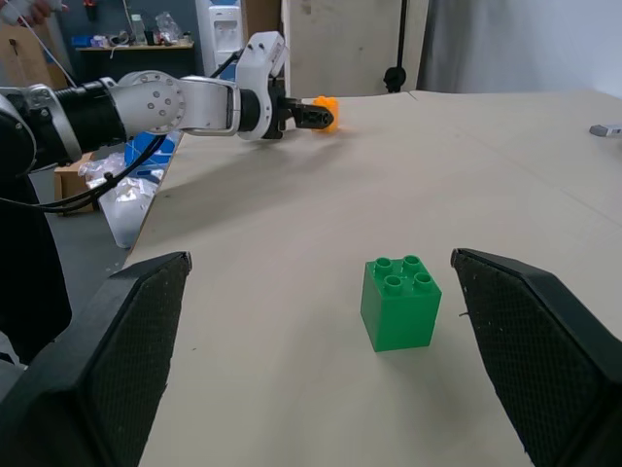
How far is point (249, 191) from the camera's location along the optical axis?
0.371m

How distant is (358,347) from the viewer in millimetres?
208

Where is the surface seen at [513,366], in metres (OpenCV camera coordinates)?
(0.041, 0.027, 0.075)

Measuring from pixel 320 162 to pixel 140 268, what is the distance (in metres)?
0.368

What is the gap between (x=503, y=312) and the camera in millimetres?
79

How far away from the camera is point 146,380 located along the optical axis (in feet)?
0.236

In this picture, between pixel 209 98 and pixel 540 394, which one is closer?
pixel 540 394

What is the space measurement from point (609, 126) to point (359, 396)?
0.573 m

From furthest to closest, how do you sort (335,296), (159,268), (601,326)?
(335,296)
(159,268)
(601,326)

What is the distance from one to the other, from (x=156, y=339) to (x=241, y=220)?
250 mm

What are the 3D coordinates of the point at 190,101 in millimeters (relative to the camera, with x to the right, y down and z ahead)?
(-111, -127, 372)

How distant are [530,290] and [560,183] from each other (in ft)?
1.276

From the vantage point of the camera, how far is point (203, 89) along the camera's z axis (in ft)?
1.234

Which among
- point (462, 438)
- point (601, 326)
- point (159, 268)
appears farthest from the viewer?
point (462, 438)

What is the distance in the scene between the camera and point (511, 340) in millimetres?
76

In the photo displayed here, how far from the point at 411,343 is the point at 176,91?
0.303 meters

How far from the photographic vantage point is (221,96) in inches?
15.40

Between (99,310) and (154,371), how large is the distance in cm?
1.8

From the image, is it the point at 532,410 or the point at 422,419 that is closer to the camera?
the point at 532,410

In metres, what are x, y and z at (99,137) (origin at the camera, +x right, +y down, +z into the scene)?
(-0.178, -0.082, 0.330)

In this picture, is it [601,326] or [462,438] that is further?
[462,438]

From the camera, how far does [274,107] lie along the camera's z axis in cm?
43.8

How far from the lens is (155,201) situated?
1.147ft
